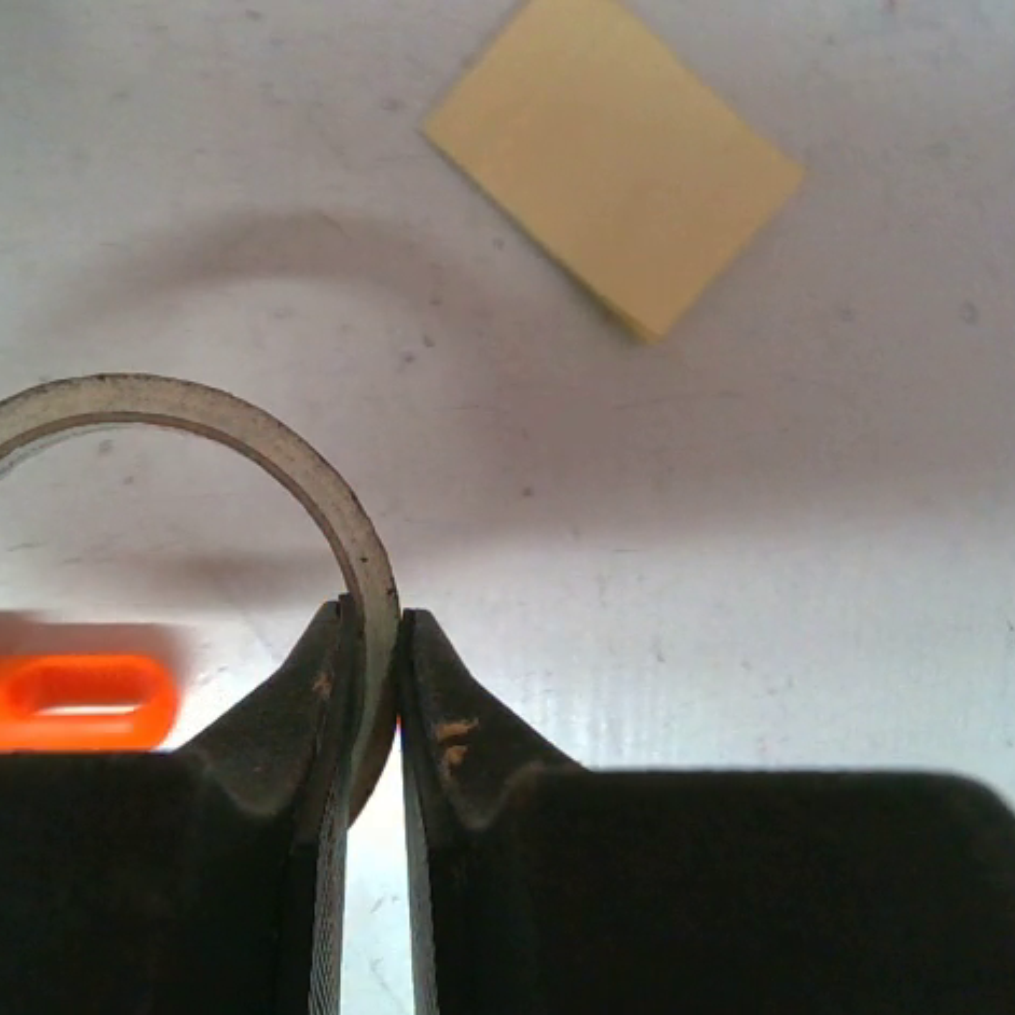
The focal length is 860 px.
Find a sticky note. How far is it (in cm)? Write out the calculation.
Location: (613, 162)
Edge pixels: (489, 42), (730, 261)
Span in the image = sqrt((730 - 489)^2 + (261 - 42)^2) = 326 px
Real span ≈ 7.6 cm
Distance from the camera = focal length * real span / span in the image = 860 * 7.6 / 326 = 20.0 cm
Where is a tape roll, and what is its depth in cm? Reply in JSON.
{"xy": [115, 412], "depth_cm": 14.1}
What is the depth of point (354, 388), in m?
0.21
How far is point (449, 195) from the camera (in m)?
0.20
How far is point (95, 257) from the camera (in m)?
0.20
